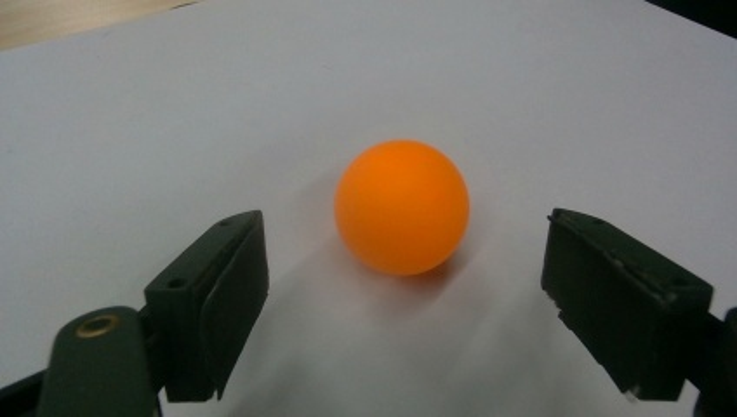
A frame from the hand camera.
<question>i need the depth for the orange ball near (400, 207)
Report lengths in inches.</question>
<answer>It's 3.8 in away.</answer>
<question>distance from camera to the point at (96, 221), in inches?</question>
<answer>It's roughly 4.8 in from the lens.</answer>
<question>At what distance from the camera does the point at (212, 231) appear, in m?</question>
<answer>It's about 0.081 m away.</answer>
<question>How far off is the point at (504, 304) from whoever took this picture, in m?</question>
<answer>Around 0.119 m.</answer>
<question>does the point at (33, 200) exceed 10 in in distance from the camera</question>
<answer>no</answer>
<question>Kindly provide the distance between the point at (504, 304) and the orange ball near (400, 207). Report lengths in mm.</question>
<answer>Estimated: 51 mm.</answer>
